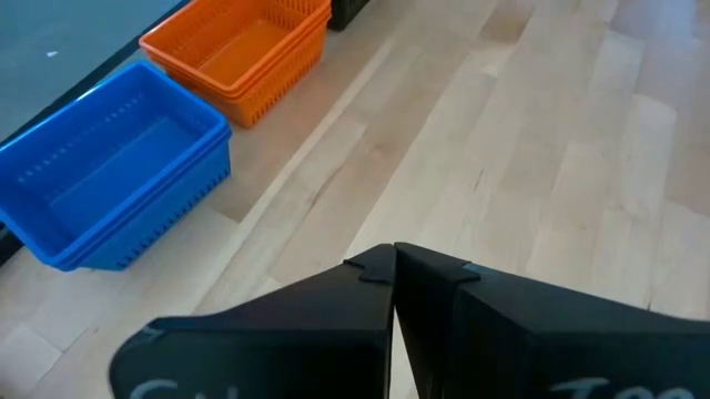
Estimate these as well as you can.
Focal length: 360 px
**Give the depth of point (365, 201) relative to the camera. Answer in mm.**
339

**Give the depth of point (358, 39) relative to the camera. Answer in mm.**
465

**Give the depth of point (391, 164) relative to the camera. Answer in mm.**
363

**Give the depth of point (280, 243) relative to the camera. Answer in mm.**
313

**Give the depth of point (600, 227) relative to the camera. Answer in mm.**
333

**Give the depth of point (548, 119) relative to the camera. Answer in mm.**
404

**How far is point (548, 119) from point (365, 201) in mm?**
238

